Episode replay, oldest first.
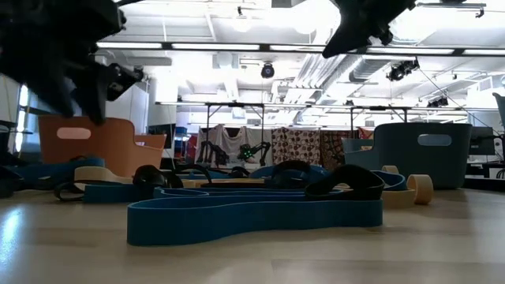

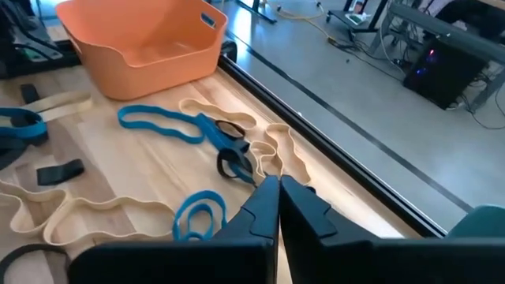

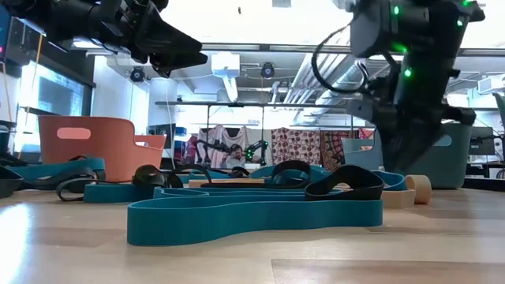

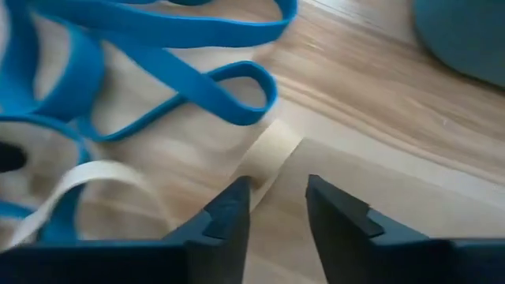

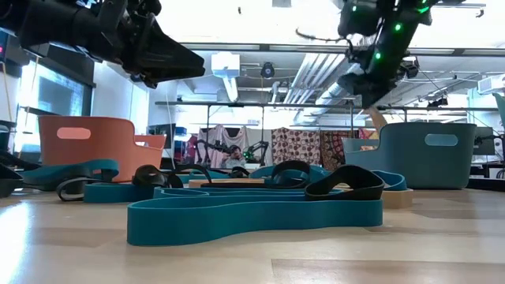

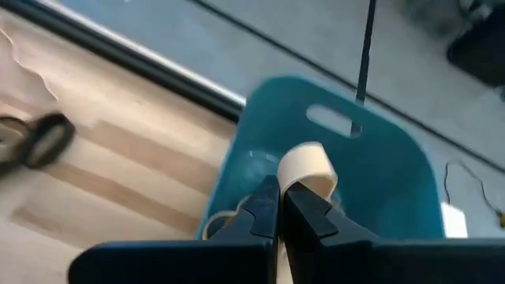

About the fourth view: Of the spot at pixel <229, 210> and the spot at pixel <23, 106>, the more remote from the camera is the spot at pixel <23, 106>.
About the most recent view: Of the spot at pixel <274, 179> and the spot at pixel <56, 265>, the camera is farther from the spot at pixel <56, 265>.
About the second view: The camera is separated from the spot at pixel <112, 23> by 52 centimetres.
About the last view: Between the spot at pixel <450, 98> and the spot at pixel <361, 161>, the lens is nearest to the spot at pixel <361, 161>.
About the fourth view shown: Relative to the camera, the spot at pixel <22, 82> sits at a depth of 13 centimetres.
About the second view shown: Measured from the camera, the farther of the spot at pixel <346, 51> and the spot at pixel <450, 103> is the spot at pixel <346, 51>.
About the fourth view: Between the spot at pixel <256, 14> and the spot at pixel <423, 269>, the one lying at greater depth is the spot at pixel <256, 14>.
